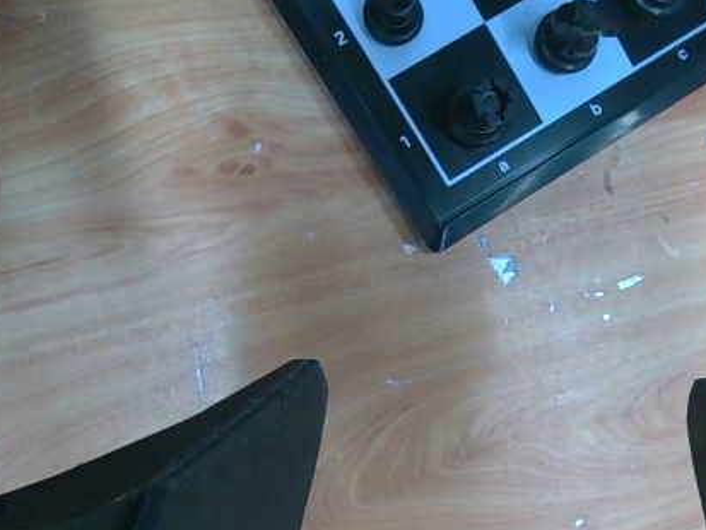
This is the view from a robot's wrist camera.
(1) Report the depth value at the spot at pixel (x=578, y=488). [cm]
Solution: 22.4
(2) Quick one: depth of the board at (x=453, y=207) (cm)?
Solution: 20.4
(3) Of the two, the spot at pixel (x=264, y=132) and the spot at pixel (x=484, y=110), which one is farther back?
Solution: spot at pixel (x=264, y=132)
